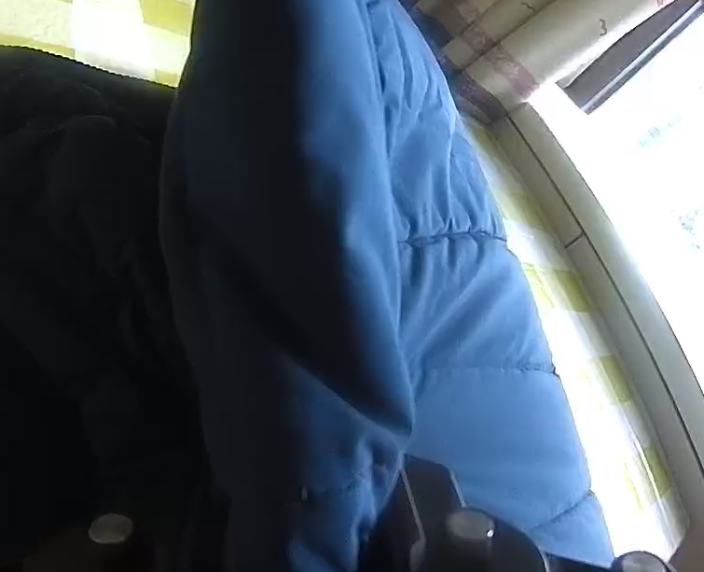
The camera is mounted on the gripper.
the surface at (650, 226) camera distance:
33.4 in.
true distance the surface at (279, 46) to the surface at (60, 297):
3.0 in.
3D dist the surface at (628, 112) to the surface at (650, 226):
13.3 in.
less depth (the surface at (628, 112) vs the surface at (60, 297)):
The surface at (60, 297).
